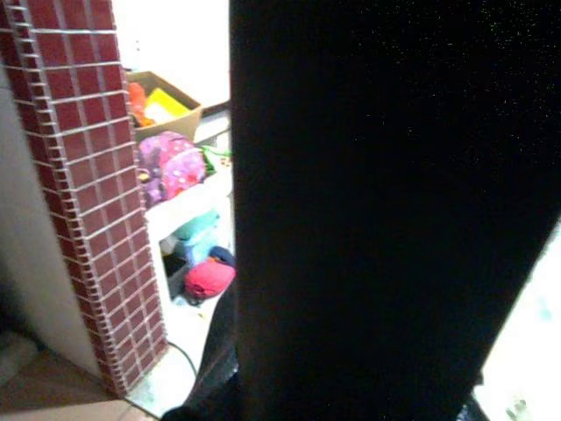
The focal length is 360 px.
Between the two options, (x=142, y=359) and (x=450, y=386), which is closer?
(x=450, y=386)

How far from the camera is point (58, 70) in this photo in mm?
538

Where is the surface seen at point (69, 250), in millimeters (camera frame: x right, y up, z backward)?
(-399, -84, -666)

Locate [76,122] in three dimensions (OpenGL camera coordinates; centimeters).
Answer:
(-33.8, 13.7, -58.4)

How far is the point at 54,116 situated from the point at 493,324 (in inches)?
25.31

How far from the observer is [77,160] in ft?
1.97

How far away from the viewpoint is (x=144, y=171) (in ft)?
2.90

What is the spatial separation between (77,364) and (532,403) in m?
1.11

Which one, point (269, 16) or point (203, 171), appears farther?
point (203, 171)

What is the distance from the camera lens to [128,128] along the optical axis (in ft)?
2.24

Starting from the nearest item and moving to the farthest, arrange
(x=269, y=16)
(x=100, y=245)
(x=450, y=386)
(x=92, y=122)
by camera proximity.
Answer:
(x=269, y=16) < (x=450, y=386) < (x=92, y=122) < (x=100, y=245)

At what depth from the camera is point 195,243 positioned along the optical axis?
118.5 cm

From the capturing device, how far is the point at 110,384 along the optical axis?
2.793 ft

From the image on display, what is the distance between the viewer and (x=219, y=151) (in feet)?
3.79

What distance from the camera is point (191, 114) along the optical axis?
1099mm

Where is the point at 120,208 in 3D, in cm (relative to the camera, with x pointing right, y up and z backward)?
(-32.4, -0.6, -71.2)

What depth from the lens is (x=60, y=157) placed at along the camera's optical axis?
1.877 ft

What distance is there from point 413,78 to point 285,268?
0.115ft

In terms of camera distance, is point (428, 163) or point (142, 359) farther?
point (142, 359)

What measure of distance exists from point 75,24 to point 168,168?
0.41m

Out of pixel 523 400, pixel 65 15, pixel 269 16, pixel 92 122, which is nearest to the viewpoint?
pixel 269 16

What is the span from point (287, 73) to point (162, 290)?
1004 mm

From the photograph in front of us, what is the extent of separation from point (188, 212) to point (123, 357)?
39.0 cm
